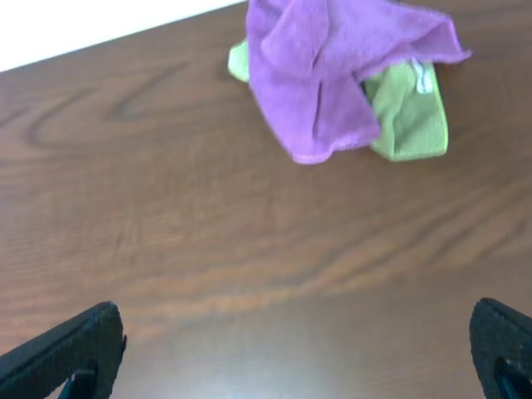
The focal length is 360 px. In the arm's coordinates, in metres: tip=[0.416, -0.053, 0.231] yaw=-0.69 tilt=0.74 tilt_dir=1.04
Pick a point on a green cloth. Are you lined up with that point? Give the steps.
Green cloth: pixel (401, 89)
Spot straight below the gripper: (327, 315)
Error right in the image ≈ 0.074 m
Error up in the image ≈ 0.198 m
Image right, in the arm's axes = (cos(yaw), sin(yaw)) = (cos(-0.69), sin(-0.69)) = (0.771, -0.637)
Image up, in the arm's axes = (-sin(yaw), cos(yaw)) = (0.637, 0.771)
Move = error right × image right + error up × image up = 0.074 × (0.771, -0.637) + 0.198 × (0.637, 0.771) = (0.183, 0.106) m
Target = tip + move = (0.416, -0.053) + (0.183, 0.106) = (0.599, 0.053) m
Distance to move = √(0.183² + 0.106²) = 0.211 m
Lined up (within 0.02 m)? 0.211 ≥ 0.02, so no
